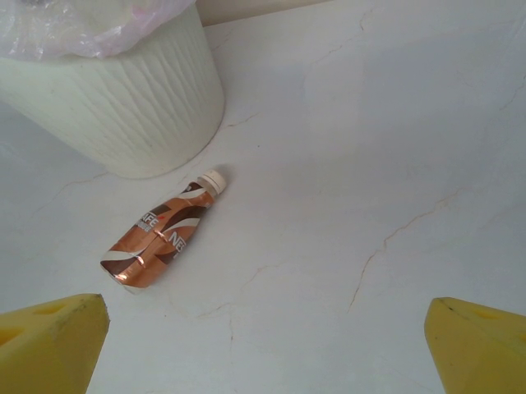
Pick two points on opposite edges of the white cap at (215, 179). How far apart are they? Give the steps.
Physical size ≈ 2.9 cm
Edge pixels: (207, 171), (223, 188)
Size in the image = √((223 - 207)² + (188 - 171)²) = 23 px
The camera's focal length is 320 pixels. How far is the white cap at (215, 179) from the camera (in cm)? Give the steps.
Depth = focal length · physical size / size in the image = 320 · 2.9 / 23 = 40.3 cm
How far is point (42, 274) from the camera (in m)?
0.412
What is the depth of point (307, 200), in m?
0.384
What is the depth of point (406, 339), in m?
0.303
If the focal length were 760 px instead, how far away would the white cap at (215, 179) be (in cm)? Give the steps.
Depth = focal length · physical size / size in the image = 760 · 2.9 / 23 = 95.8 cm
